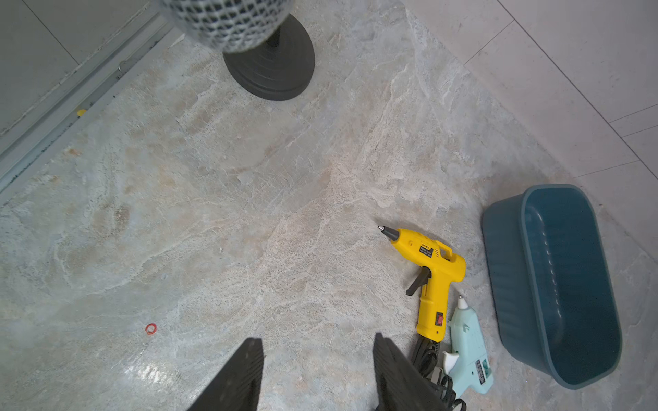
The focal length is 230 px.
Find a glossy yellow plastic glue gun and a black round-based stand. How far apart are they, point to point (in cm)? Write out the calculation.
Glossy yellow plastic glue gun: at (444, 267), depth ≈ 29.6 cm
Black round-based stand: at (272, 69), depth ≈ 26.8 cm
Difference in the image plane ≈ 31.0 cm
Depth difference = 29.6 - 26.8 = 2.8 cm
Total distance = √(difference in the image plane² + depth difference²) = √(31.0² + 2.8²) = 31.1 cm
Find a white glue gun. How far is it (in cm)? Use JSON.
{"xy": [467, 367], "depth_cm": 28.8}
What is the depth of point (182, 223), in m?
0.233
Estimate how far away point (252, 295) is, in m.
0.242
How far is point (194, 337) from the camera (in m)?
0.222
